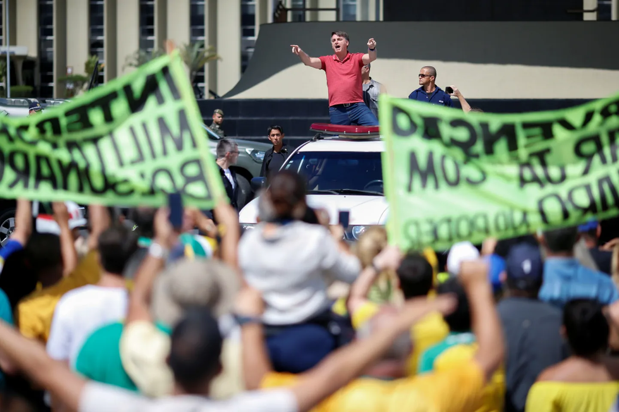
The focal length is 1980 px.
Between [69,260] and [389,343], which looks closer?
[389,343]

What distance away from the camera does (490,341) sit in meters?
7.09

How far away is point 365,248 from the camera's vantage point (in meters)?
10.2

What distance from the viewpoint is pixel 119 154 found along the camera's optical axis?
35.9ft

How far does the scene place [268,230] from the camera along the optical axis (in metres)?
8.39

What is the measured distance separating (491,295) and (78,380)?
1828mm

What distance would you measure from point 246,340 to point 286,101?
3407 centimetres

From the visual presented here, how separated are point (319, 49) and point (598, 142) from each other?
1278 inches

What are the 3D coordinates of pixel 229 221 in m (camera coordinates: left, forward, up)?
(0.36, 8.93, -0.07)

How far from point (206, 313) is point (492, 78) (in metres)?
36.7

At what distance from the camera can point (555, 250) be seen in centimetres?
1032

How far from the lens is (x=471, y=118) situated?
10.7 metres

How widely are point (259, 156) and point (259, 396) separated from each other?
1008 inches

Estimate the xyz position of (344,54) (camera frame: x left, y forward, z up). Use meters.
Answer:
(-0.43, 24.48, 1.87)

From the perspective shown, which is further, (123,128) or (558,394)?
(123,128)

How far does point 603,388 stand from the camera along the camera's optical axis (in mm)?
8117

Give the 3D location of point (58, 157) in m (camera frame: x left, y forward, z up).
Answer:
(1.41, 11.09, 0.27)

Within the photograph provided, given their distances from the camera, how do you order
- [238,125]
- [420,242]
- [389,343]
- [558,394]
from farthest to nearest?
[238,125]
[420,242]
[558,394]
[389,343]

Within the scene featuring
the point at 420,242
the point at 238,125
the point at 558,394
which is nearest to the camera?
the point at 558,394

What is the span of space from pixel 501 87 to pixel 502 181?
32124 millimetres

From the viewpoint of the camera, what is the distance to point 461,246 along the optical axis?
1172 cm

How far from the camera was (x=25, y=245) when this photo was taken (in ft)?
33.0

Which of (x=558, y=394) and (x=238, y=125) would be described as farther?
(x=238, y=125)
